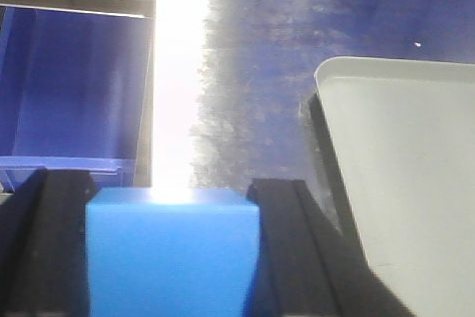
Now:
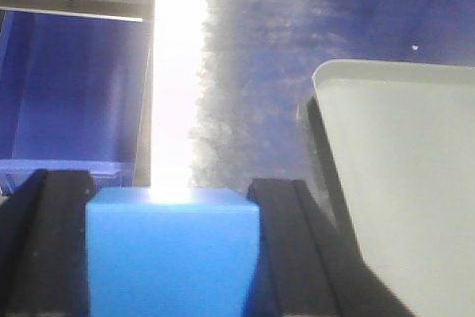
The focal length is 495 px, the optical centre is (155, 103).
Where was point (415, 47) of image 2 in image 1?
[418, 44]
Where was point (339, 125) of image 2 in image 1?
[341, 123]
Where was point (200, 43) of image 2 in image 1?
[202, 40]
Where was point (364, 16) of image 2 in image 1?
[366, 13]
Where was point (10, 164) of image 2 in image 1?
[11, 160]
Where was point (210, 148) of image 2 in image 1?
[212, 146]
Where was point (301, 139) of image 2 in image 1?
[302, 137]
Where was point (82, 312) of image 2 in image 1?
on the gripper
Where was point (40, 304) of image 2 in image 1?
on the gripper
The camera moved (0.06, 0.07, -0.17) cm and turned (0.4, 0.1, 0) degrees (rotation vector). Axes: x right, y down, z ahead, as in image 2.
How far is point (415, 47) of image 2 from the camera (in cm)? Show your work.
Match in image 1: (418, 44)
Lens distortion: small
Without the rotation = (418, 44) rotated by (-0.4, -0.1, 0) degrees = (417, 48)
Disparity in x = 417 - 415 = 2 px, too small to triangulate
Depth ≈ 48.7 cm
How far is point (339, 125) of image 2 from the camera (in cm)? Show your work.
Match in image 1: (341, 123)
Lens distortion: small
Without the rotation = (341, 123) rotated by (-0.4, -0.1, 0) degrees = (340, 126)
Disparity in x = 340 - 339 = 1 px, too small to triangulate
Depth ≈ 40.6 cm
